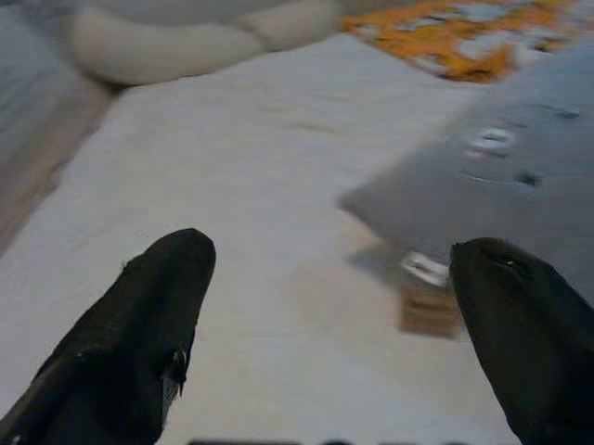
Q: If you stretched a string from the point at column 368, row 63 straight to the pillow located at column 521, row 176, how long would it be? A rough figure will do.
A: 703 millimeters
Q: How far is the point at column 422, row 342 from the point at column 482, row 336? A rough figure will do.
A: 230 millimeters
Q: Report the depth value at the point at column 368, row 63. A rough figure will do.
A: 861 millimeters
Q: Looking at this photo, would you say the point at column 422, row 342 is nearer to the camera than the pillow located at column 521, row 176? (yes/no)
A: no
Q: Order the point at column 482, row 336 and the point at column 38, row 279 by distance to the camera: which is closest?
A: the point at column 482, row 336
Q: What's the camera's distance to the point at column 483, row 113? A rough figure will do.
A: 292 millimeters
